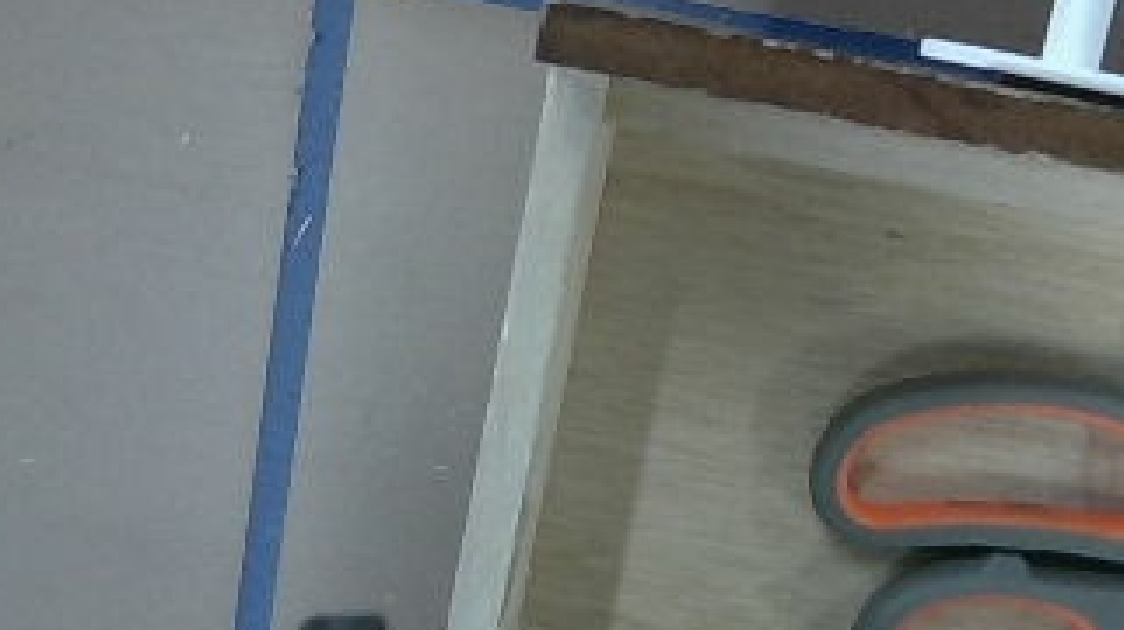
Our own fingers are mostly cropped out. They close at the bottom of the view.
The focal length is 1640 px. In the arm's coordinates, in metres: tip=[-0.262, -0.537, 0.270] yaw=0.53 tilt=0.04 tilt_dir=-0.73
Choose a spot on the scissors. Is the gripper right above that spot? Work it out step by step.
Scissors: at (1122, 565)
Spot straight below the gripper: (831, 233)
Offset right in the picture ≈ 0.055 m
Offset up in the picture ≈ -0.066 m
Picture right, in the arm's axes = (cos(yaw), sin(yaw)) = (cos(0.53), sin(0.53)) = (0.863, 0.506)
Picture up, in the arm's axes = (-sin(yaw), cos(yaw)) = (-0.506, 0.863)
Move = offset right · picture right + offset up · picture up = 0.055 · (0.863, 0.506) + (-0.066) · (-0.506, 0.863) = (0.081, -0.029) m
Target = tip + move = (-0.262, -0.537) + (0.081, -0.029) = (-0.181, -0.566) m
Distance to move = √(0.081² + (-0.029)²) = 0.086 m
Lined up (within 0.02 m)? 0.086 ≥ 0.02, so no
